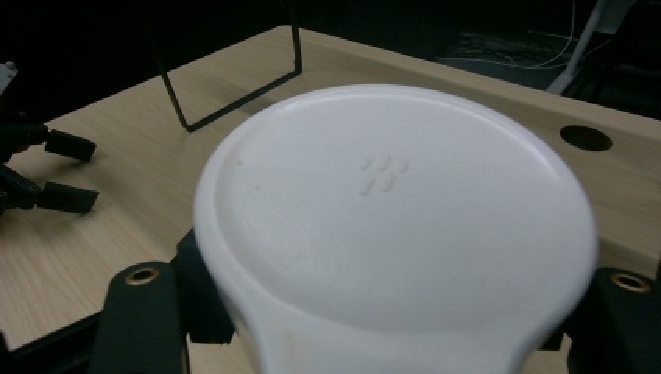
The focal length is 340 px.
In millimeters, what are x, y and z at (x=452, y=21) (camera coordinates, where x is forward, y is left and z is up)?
(2250, -820, 1107)

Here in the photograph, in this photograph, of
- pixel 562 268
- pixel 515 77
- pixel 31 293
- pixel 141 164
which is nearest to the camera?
pixel 562 268

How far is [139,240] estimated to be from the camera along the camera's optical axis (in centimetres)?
27.5

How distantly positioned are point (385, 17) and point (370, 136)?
205.6cm

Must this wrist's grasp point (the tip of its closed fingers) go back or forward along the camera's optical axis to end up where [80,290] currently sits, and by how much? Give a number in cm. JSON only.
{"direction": "forward", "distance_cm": 13.1}

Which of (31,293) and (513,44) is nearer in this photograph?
(31,293)

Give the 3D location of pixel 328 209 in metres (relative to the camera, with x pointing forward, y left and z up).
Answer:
(0.075, 0.000, -0.005)

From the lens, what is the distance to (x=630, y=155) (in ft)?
1.049

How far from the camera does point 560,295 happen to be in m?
0.060

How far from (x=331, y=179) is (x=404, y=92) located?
0.130 ft

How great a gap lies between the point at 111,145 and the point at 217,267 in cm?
38.7

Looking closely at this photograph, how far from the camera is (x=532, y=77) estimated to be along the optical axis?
79.33 inches

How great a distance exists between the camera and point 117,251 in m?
0.267

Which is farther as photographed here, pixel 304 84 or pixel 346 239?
pixel 304 84

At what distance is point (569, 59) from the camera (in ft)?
6.788

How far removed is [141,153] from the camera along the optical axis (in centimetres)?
36.3

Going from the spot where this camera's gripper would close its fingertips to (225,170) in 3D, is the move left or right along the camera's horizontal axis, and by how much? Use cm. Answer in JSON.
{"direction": "left", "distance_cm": 3.4}

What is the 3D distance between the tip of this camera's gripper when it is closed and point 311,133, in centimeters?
3.3

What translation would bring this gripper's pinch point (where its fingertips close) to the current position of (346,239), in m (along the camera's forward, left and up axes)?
(-0.043, 0.005, -0.004)

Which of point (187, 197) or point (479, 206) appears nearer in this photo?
point (479, 206)

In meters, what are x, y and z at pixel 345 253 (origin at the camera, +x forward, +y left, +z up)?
(0.067, -0.003, -0.013)

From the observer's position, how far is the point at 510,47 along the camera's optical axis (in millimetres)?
2264

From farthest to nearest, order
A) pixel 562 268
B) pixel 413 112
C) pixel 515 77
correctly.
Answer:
pixel 515 77 > pixel 413 112 > pixel 562 268

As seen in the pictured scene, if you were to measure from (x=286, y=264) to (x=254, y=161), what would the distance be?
0.030m

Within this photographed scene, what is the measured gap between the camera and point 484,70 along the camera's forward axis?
209.4cm

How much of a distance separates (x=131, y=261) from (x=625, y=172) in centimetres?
42.8

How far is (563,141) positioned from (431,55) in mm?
2072
